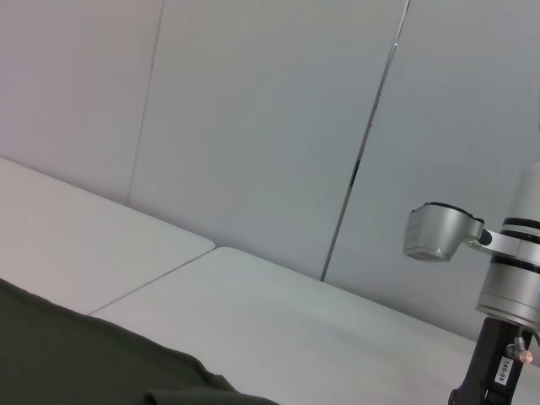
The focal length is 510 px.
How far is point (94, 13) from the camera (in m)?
0.893
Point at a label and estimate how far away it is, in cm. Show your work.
Location: (504, 366)
Opposite edges: (500, 383), (507, 359)
Size in the image = √((507 - 500)² + (383 - 359)²) = 25 px
Actual size ≈ 2.1 cm
Distance = focal length · actual size / size in the image = 510 · 2.1 / 25 = 42.8 cm
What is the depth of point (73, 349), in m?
0.505
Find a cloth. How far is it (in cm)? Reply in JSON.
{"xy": [62, 356], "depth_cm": 49.1}
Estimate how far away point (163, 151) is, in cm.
90.1
